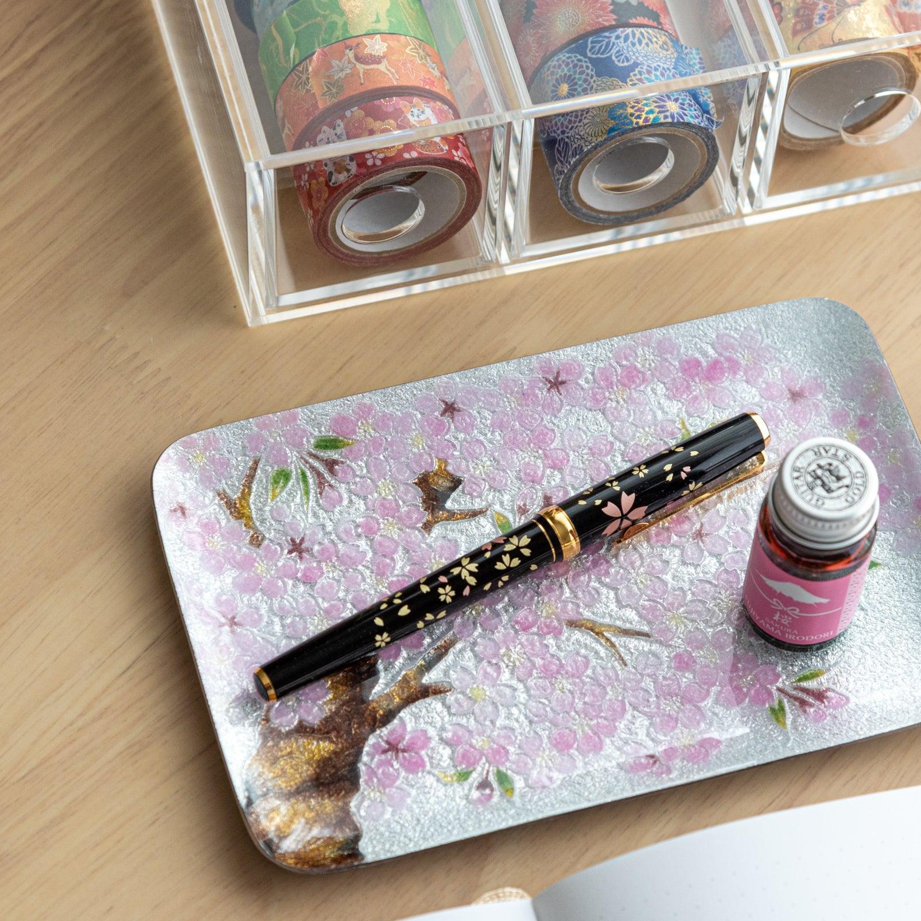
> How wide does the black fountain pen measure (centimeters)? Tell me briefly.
Just about 1.0 cm.
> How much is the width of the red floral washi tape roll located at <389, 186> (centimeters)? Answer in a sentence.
That'd be about 4.1 cm.
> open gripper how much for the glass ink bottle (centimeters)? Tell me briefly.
2.4 cm wide.
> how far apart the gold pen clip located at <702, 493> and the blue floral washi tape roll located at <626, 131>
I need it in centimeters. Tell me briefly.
8.6 cm or so.
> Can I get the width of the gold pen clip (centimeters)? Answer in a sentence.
I'd say 0.4 cm.
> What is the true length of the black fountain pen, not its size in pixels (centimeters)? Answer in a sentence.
My estimate is 12.9 cm.
